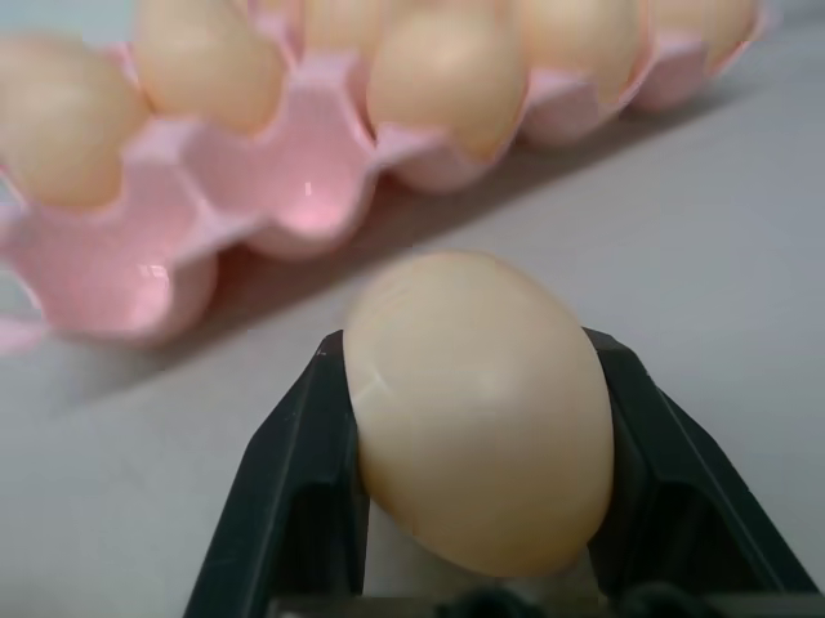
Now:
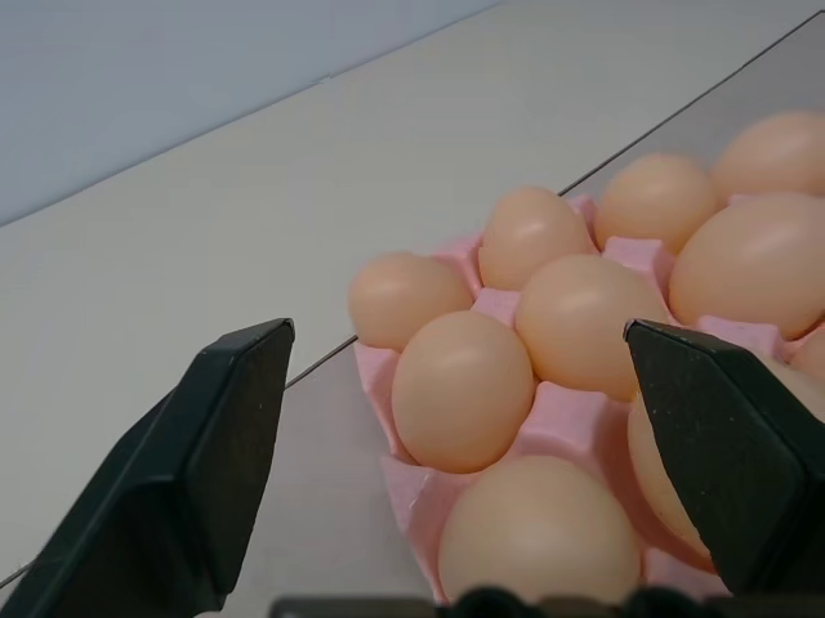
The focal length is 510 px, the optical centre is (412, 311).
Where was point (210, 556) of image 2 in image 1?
on the gripper
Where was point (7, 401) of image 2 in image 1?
out of view
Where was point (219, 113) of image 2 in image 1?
out of view
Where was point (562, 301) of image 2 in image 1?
[162, 42]
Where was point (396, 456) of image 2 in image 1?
[17, 212]
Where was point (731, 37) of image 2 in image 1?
out of view
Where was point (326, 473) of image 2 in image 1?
out of view
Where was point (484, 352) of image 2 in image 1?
[81, 90]
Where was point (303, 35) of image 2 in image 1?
out of view
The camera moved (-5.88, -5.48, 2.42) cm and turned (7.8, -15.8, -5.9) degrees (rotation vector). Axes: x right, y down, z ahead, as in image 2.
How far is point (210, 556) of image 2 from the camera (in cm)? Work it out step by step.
Match in image 1: it moves with the camera, so can't triangulate
Depth: about 6.6 cm
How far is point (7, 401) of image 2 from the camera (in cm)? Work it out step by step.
Match in image 1: out of view, so can't triangulate
Depth: about 23.2 cm
